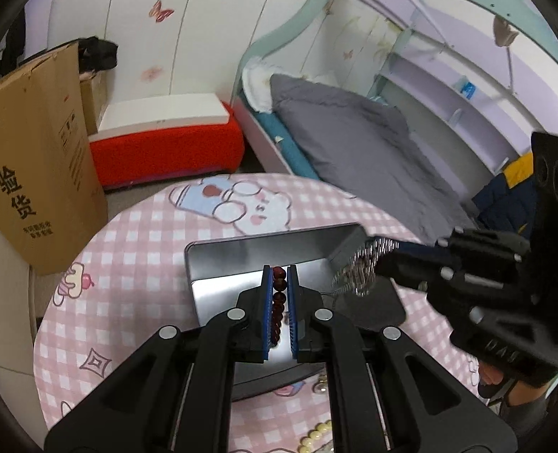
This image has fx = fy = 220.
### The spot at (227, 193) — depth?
9.4 inches

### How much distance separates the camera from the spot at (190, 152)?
37.0 inches

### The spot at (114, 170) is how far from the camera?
30.8 inches

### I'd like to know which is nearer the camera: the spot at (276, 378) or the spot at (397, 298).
The spot at (276, 378)

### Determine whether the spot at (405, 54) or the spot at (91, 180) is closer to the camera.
The spot at (91, 180)

